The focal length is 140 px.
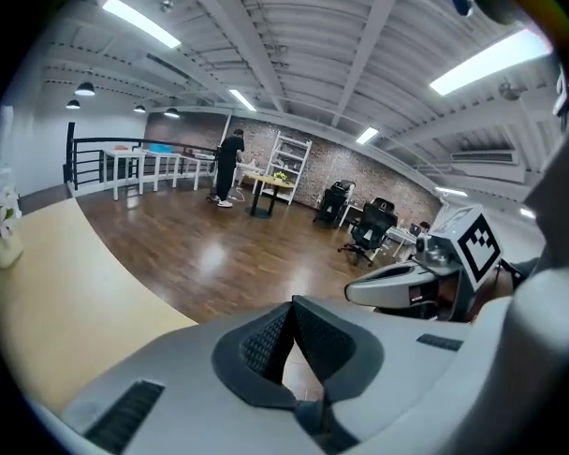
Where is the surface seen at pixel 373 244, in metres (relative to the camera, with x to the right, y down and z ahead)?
(1.366, 0.268, 1.918)

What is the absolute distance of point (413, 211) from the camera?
4.154 meters

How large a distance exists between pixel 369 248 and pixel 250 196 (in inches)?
122.99

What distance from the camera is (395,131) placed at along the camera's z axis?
2461mm

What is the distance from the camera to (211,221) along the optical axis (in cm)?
196.6

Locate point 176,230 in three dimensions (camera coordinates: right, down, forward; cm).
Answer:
(-131.6, 4.1, 149.1)

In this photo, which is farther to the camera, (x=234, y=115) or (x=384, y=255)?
(x=234, y=115)

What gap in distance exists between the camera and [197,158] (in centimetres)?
262.6

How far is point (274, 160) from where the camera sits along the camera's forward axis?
4.112 m

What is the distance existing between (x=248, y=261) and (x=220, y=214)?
1.166 m

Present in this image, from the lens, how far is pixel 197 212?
6.804 feet

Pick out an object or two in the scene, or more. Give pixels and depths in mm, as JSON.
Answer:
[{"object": "person", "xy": [232, 168], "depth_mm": 2364}]

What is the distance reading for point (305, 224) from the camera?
121.10 inches

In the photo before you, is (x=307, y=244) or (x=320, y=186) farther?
(x=320, y=186)

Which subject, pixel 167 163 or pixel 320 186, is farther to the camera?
pixel 320 186

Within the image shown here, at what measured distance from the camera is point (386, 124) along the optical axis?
2443 millimetres

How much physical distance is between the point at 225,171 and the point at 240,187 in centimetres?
193.6

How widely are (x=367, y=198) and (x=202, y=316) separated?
5138 millimetres
